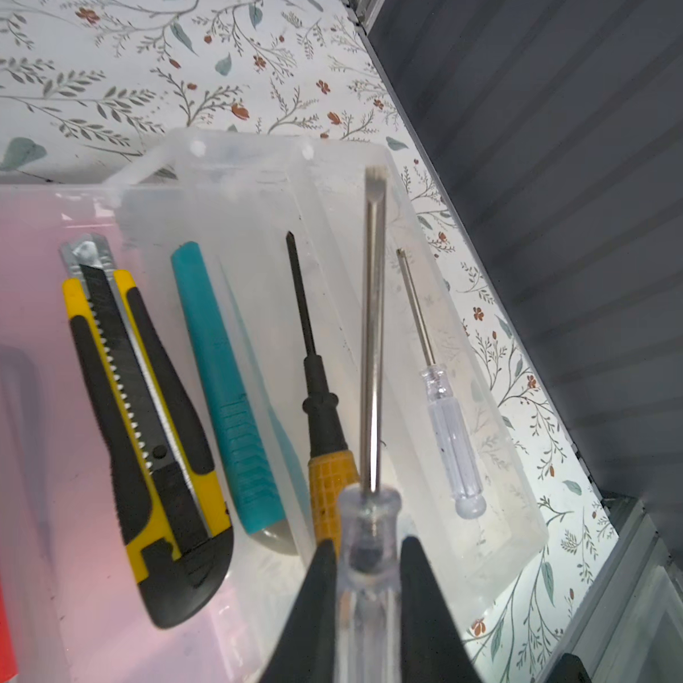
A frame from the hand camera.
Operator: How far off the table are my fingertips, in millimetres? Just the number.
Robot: 184
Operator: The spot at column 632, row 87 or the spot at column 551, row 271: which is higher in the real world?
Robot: spot at column 632, row 87
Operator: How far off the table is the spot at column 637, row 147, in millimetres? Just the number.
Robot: 166
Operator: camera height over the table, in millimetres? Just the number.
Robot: 277
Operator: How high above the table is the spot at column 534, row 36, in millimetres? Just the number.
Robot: 138
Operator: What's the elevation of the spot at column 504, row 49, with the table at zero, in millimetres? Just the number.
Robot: 108
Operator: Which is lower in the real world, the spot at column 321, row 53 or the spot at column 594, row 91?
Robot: spot at column 321, row 53
